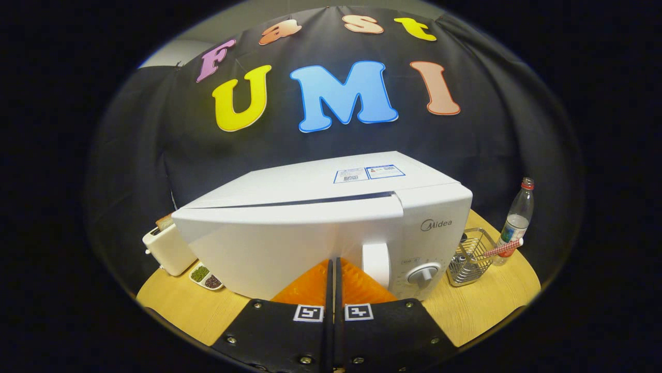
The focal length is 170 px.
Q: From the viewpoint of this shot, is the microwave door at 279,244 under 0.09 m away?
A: nope
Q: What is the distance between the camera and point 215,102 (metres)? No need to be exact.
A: 0.51 m
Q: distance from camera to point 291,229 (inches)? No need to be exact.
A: 5 in
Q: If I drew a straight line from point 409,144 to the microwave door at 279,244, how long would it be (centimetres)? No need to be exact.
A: 56 cm
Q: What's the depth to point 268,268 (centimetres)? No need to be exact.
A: 16 cm
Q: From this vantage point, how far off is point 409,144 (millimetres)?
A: 533 mm
